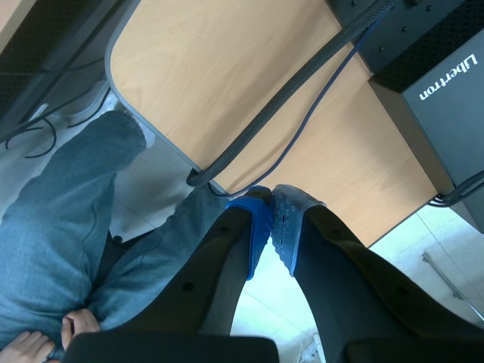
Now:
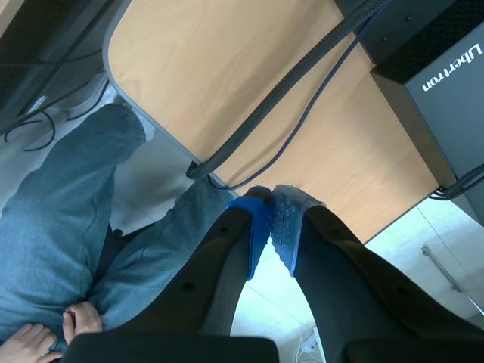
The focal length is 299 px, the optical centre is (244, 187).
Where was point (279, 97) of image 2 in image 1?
[278, 106]
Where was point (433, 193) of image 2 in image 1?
[432, 200]
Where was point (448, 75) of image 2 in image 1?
[444, 84]
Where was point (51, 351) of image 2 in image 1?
[48, 359]
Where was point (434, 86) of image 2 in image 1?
[431, 95]
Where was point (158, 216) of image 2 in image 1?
[158, 223]
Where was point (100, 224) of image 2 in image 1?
[100, 230]
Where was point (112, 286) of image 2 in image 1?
[111, 293]
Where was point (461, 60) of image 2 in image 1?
[457, 69]
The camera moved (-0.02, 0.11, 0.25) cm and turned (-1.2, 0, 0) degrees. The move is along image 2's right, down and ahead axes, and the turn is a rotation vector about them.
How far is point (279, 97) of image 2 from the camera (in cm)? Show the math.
Match in image 1: (278, 106)
Lens distortion: small
Corrected for the turn = (278, 106) rotated by (1.2, 0, 0) degrees = (278, 99)
Disparity in y = 99 - 97 = 2 px, too small to triangulate
Estimated depth: about 33.4 cm
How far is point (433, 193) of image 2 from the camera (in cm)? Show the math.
Match in image 1: (432, 200)
Lens distortion: small
Corrected for the turn = (432, 200) rotated by (1.2, 0, 0) degrees = (432, 194)
Disparity in x = 432 - 433 = -1 px, too small to triangulate
Estimated depth: about 44.2 cm
